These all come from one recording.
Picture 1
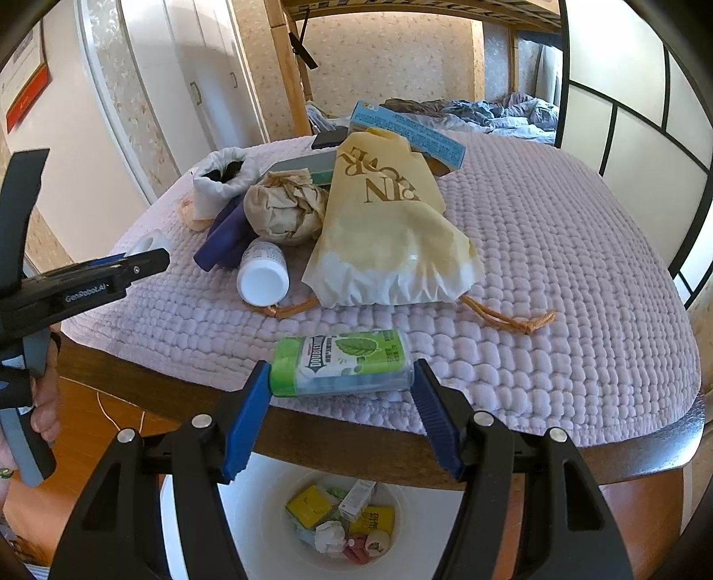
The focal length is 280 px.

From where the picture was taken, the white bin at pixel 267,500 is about 31.0 cm away.
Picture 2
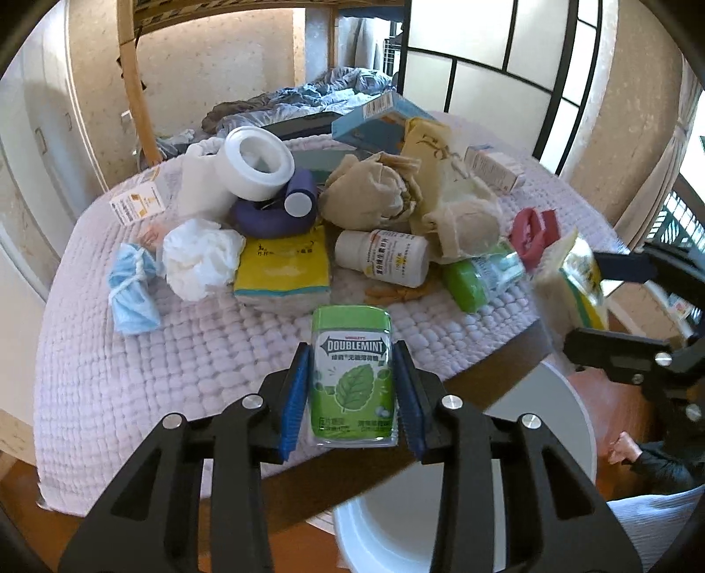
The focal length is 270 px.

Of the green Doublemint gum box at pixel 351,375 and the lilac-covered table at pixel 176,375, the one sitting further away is the lilac-covered table.
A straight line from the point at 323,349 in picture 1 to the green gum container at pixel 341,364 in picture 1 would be 1.2 cm long.
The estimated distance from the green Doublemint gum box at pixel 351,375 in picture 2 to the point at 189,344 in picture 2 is 14.0 cm.
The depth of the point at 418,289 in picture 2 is 20.2 cm.
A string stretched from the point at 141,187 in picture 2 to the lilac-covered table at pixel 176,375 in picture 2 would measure 23.6 cm.
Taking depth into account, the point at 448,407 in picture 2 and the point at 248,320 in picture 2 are 15.7 cm apart.
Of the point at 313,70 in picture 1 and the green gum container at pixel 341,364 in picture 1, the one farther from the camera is the point at 313,70 in picture 1.
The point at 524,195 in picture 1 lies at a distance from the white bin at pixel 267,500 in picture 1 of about 50.0 cm.
